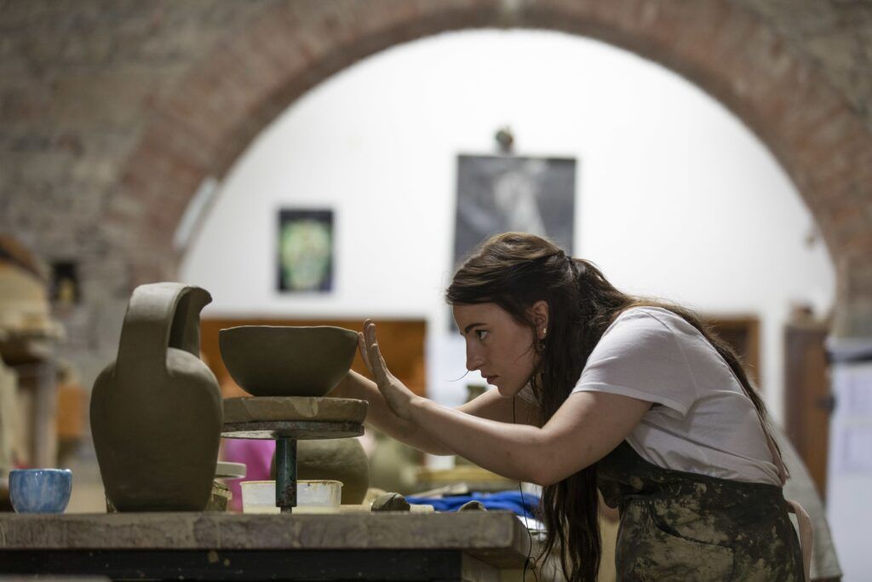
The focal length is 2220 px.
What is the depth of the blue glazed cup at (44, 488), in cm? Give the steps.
Edge pixels: (8, 489), (72, 489)
Actual span ≈ 10.2 cm
Apparent span = 72 - 8 = 64 px
Distance = focal length · actual span / apparent span = 2220 · 10.2 / 64 = 353.8 cm
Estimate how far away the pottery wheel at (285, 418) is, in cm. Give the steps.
Edge pixels: (223, 418), (365, 418)
Actual span ≈ 23.3 cm
Apparent span = 365 - 223 = 142 px
Distance = focal length · actual span / apparent span = 2220 · 23.3 / 142 = 364.3 cm
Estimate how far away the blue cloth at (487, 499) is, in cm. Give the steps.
Edge pixels: (406, 496), (540, 505)
Actual span ≈ 28.0 cm
Apparent span = √((540 - 406)² + (505 - 496)²) = 134 px
Distance = focal length · actual span / apparent span = 2220 · 28.0 / 134 = 463.9 cm
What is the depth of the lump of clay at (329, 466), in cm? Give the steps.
Edge pixels: (297, 471), (370, 471)
Actual span ≈ 13.9 cm
Apparent span = 370 - 297 = 73 px
Distance = focal length · actual span / apparent span = 2220 · 13.9 / 73 = 422.7 cm
